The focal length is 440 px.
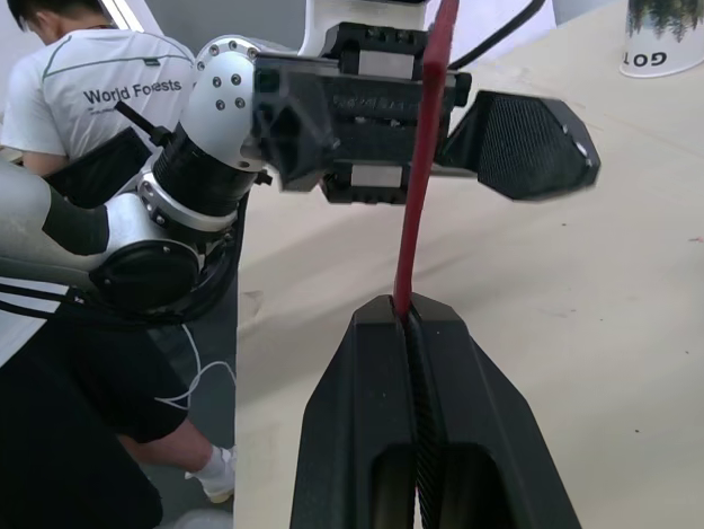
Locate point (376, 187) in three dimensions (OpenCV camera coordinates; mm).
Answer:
(9, -28, 164)

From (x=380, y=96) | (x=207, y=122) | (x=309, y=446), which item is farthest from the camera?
(x=207, y=122)

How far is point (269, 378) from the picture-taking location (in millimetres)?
324

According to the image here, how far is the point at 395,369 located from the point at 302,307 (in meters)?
0.308

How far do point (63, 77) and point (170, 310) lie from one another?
0.991 metres

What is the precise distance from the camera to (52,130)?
3.390ft

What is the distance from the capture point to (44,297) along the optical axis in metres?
0.298

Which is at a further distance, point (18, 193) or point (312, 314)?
point (312, 314)

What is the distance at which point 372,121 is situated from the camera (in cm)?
14.2

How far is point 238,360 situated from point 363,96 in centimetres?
26.2

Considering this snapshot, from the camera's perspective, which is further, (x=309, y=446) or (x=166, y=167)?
(x=166, y=167)

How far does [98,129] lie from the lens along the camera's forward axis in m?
1.061

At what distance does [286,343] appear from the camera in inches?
13.60

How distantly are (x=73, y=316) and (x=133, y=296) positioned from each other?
56 mm

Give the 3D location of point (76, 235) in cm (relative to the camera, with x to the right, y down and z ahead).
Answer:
(-16.5, -1.7, 26.3)

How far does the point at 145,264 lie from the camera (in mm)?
276

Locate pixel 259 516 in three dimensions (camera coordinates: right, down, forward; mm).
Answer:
(-52, 142, 250)

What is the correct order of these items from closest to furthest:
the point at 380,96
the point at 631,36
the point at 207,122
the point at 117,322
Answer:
the point at 380,96 → the point at 207,122 → the point at 117,322 → the point at 631,36

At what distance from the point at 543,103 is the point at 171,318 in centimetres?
28.0

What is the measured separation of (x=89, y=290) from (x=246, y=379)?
123 mm

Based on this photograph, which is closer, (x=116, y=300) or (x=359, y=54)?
(x=359, y=54)

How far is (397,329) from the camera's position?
0.247 feet

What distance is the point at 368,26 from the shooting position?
14.4 cm
